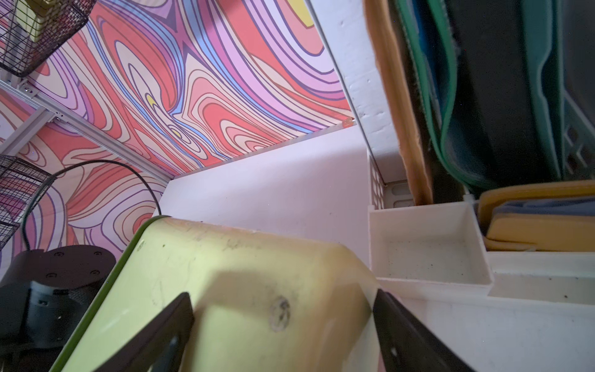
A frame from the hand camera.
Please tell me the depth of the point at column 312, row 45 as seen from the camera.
About 0.354 metres
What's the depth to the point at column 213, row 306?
About 0.089 metres
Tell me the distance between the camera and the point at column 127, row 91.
About 0.537 metres
